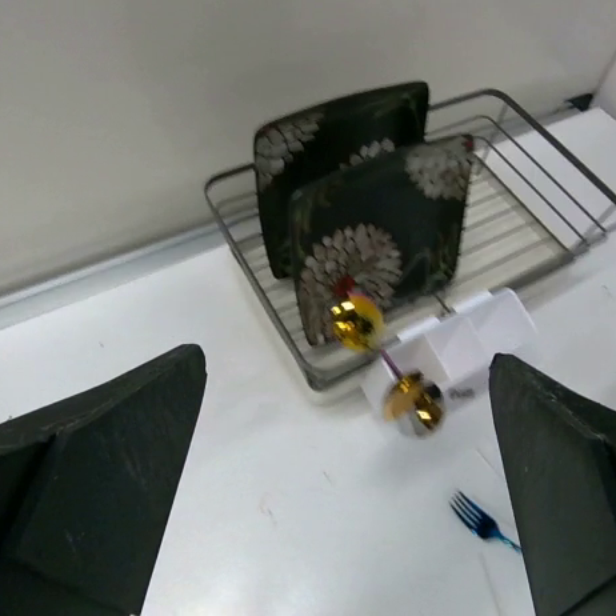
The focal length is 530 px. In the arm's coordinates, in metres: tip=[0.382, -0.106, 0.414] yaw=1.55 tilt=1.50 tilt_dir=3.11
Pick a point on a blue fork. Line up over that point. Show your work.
Blue fork: at (474, 516)
Where the gripper would land: (312, 570)
Gap right in the picture ≈ 0.156 m
Gap up in the picture ≈ 0.051 m
Picture right, in the arm's axes = (cos(yaw), sin(yaw)) = (cos(1.55), sin(1.55)) = (0.021, 1.000)
Picture up, in the arm's axes = (-sin(yaw), cos(yaw)) = (-1.000, 0.021)
Move = gap right × picture right + gap up × picture up = 0.156 × (0.021, 1.000) + 0.051 × (-1.000, 0.021) = (-0.048, 0.157) m
New position = tip + move = (0.382, -0.106) + (-0.048, 0.157) = (0.334, 0.051) m
Length of the move = √((-0.048)² + 0.157²) = 0.164 m
Lined up to begin with (within 0.02 m)? 0.164 ≥ 0.02, so no
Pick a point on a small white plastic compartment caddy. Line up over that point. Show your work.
Small white plastic compartment caddy: at (452, 348)
Where the gripper would land: (312, 570)
Gap right in the picture ≈ 0.113 m
Gap up in the picture ≈ 0.164 m
Picture right, in the arm's axes = (cos(yaw), sin(yaw)) = (cos(1.55), sin(1.55)) = (0.021, 1.000)
Picture up, in the arm's axes = (-sin(yaw), cos(yaw)) = (-1.000, 0.021)
Move = gap right × picture right + gap up × picture up = 0.113 × (0.021, 1.000) + 0.164 × (-1.000, 0.021) = (-0.162, 0.116) m
New position = tip + move = (0.382, -0.106) + (-0.162, 0.116) = (0.220, 0.010) m
Length of the move = √((-0.162)² + 0.116²) = 0.199 m
Lined up to begin with (within 0.02 m)? 0.199 ≥ 0.02, so no
